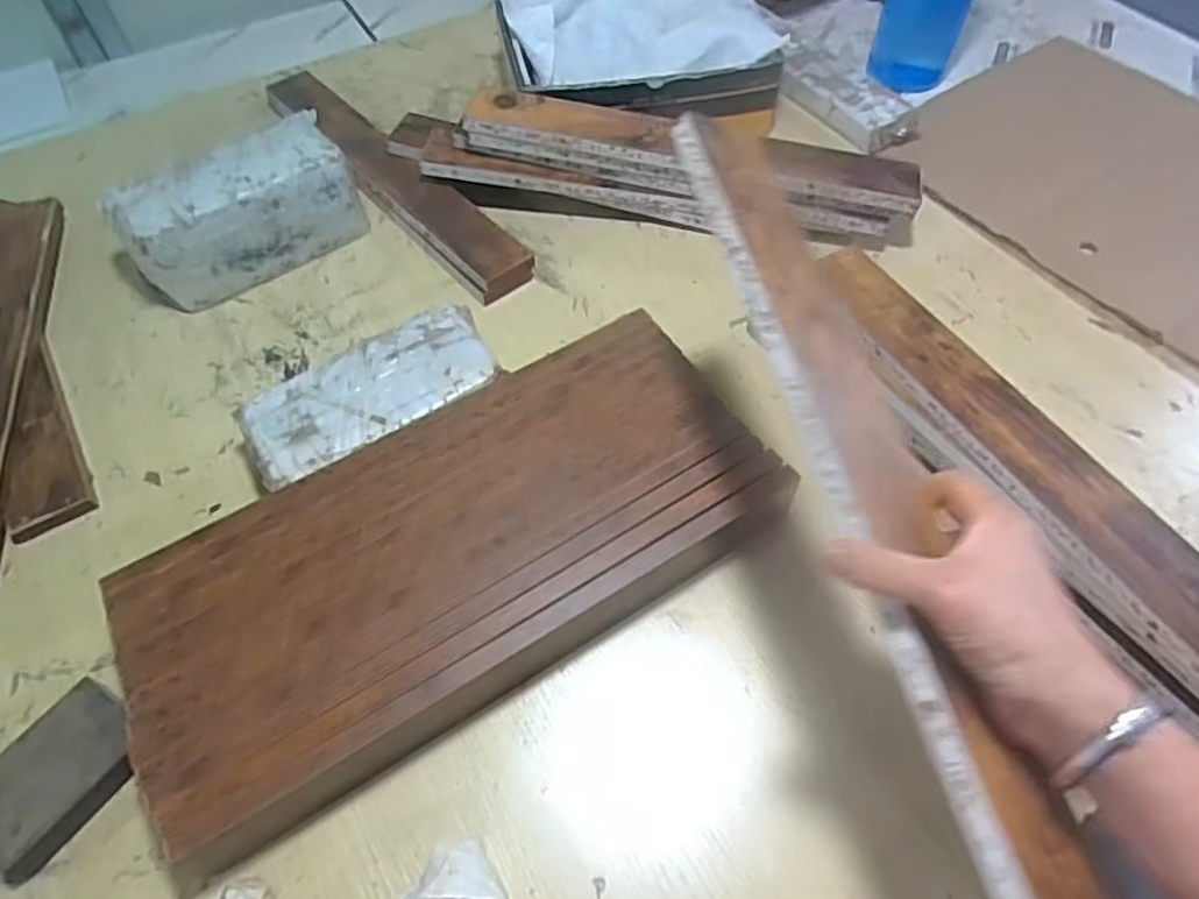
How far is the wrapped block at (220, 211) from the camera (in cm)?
74.2
